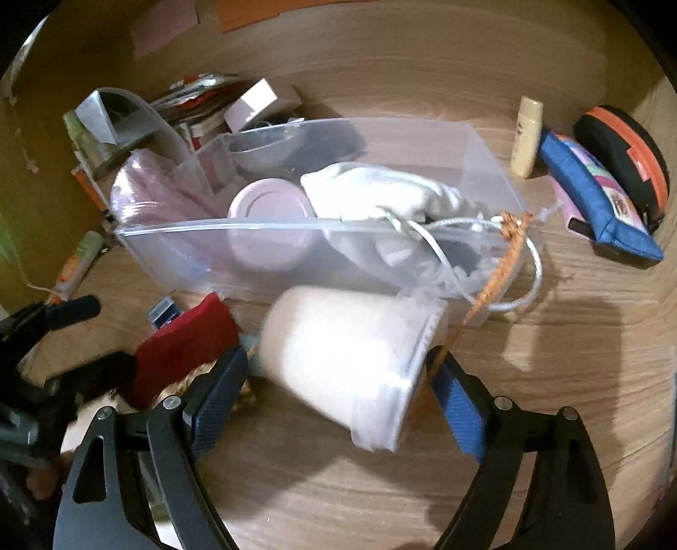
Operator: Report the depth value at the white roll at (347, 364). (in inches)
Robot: about 3.2 in
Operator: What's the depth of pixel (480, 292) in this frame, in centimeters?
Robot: about 11.6 cm
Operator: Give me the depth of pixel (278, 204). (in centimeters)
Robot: about 15.9 cm
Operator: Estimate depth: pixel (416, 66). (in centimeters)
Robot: about 22.0 cm
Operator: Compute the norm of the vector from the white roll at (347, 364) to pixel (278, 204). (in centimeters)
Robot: about 11.5 cm
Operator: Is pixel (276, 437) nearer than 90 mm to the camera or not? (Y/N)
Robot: N
